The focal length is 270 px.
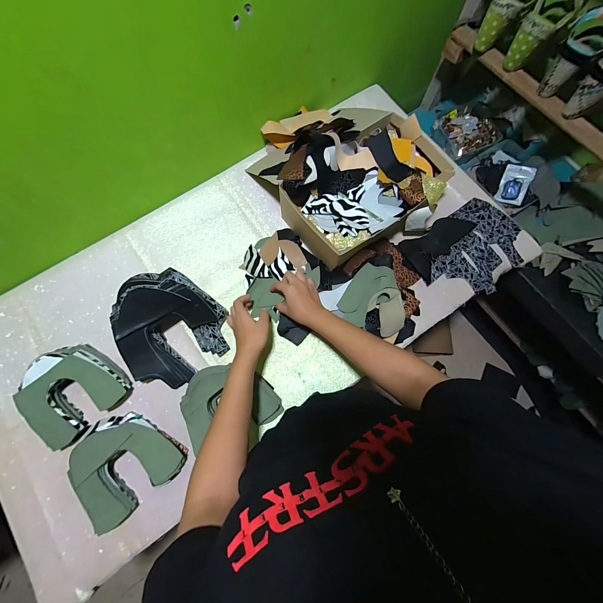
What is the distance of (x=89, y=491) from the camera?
0.459m

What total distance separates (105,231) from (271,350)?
0.480 meters

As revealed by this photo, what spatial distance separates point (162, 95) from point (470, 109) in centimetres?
84.0

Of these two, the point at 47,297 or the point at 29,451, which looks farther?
the point at 47,297

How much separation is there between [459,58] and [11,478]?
4.313 ft

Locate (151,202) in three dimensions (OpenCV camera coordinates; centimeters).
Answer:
(-35.6, -23.5, 63.3)

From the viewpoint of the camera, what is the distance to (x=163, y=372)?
1.725ft

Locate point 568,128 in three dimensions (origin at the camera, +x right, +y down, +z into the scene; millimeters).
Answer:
(571, -370, 570)

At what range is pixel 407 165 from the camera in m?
0.556

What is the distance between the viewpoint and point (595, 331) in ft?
2.234

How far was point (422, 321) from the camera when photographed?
23.29 inches

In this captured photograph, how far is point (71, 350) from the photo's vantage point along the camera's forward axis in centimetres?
51.4

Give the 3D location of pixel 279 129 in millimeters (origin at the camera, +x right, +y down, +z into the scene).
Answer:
(-53, -406, 629)

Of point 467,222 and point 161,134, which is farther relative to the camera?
point 467,222

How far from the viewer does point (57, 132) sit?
439mm

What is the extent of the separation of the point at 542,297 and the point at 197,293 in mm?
866

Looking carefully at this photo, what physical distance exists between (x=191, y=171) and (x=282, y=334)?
443 millimetres

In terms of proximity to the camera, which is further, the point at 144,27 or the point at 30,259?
the point at 30,259

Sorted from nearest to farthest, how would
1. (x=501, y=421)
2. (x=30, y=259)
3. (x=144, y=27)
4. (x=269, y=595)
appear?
(x=269, y=595) < (x=144, y=27) < (x=30, y=259) < (x=501, y=421)

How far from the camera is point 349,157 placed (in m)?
0.572

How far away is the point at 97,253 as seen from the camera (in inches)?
24.26

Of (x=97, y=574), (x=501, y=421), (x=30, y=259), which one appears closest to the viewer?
(x=97, y=574)

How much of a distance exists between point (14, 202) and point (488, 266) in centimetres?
94.8
